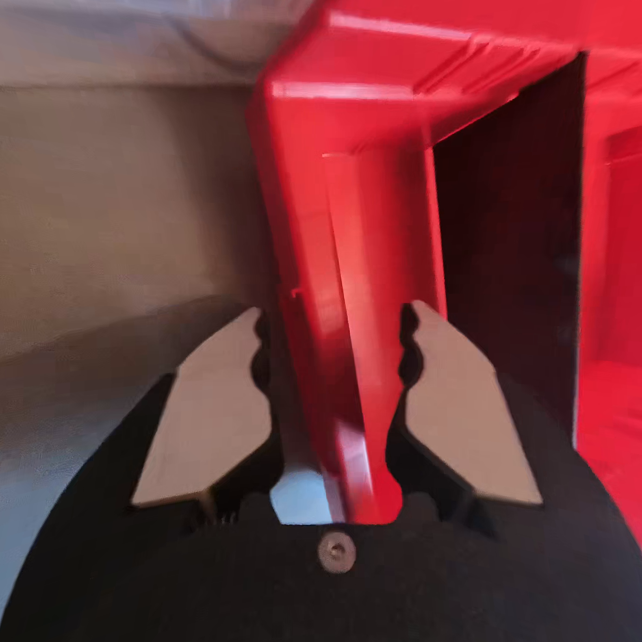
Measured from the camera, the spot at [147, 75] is 122 mm away.
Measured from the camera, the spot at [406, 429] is 72 mm away.
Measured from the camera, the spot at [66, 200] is 124 mm away.
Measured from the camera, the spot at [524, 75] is 110 mm away.
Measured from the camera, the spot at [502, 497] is 58 mm away.
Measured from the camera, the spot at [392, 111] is 117 mm away.
